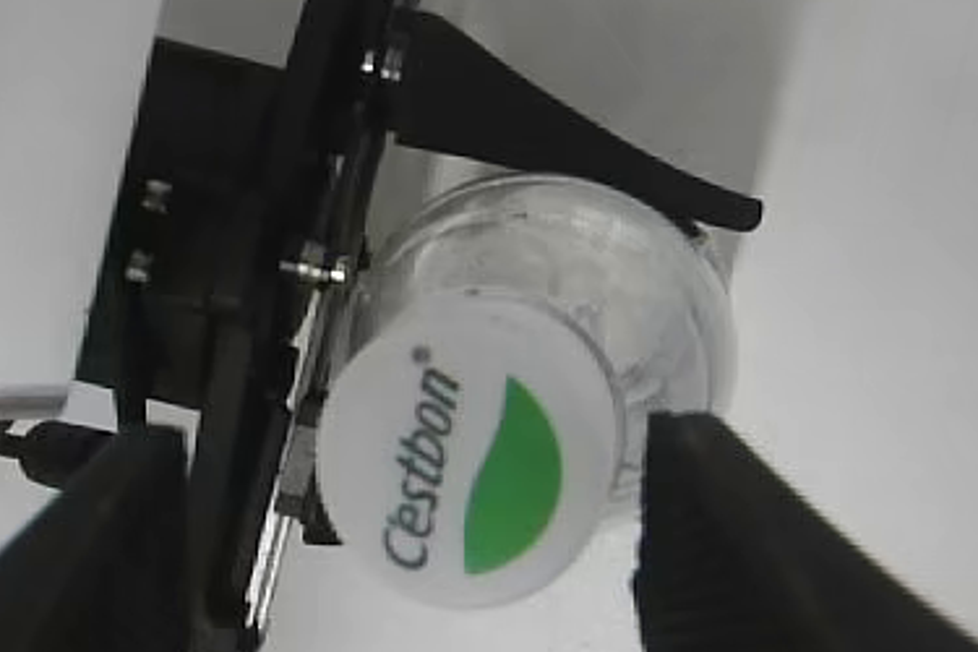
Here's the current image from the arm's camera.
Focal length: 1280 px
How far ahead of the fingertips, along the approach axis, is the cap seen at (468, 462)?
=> roughly 0.7 cm
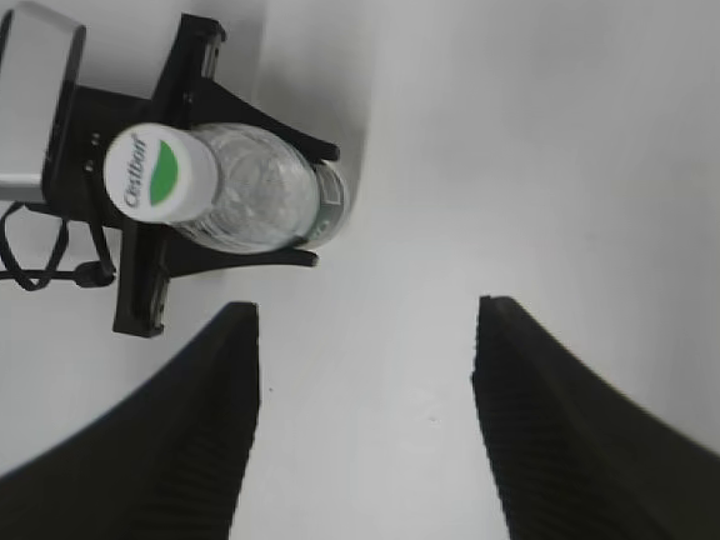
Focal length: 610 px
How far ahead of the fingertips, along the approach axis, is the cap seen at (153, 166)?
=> roughly 8.4 cm
